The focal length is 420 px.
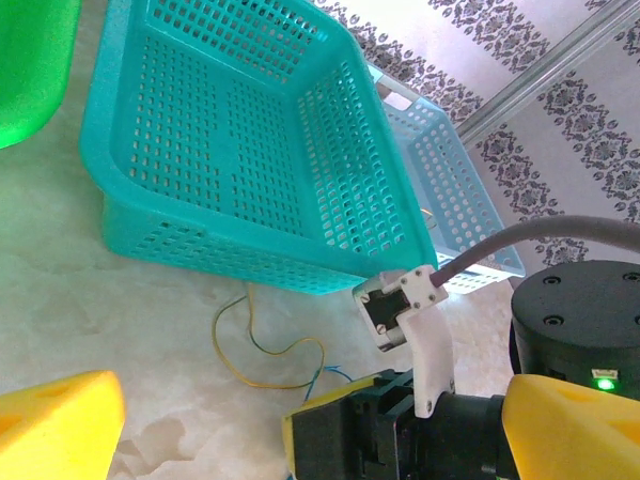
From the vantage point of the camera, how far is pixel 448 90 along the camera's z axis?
743 mm

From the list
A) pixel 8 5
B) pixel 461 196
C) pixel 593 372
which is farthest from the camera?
pixel 461 196

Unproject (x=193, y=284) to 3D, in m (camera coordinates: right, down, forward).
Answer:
(-0.093, 0.033, 0.309)

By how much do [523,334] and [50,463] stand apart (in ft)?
0.490

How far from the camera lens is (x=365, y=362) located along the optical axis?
1.248 feet

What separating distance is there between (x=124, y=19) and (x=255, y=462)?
28.8 cm

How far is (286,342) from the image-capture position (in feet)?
1.102

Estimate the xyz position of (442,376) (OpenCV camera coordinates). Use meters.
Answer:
(0.067, 0.075, 0.232)

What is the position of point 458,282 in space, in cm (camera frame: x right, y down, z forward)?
(16.6, 5.1, 50.7)

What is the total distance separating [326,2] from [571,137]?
470 millimetres

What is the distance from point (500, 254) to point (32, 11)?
0.518 m

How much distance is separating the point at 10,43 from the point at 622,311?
1.176 feet

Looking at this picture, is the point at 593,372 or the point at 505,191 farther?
the point at 505,191

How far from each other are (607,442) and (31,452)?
9.0 cm

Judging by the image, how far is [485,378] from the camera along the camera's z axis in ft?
1.607

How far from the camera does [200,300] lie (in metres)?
0.306

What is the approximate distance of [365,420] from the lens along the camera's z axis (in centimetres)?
22.1

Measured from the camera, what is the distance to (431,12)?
596mm

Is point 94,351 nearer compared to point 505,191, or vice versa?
point 94,351

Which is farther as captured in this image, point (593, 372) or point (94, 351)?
point (94, 351)

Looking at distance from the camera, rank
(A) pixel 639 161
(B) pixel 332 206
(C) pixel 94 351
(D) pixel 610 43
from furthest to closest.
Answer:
(D) pixel 610 43 → (A) pixel 639 161 → (B) pixel 332 206 → (C) pixel 94 351

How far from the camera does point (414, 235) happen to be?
0.347 m

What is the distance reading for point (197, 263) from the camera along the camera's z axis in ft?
0.954
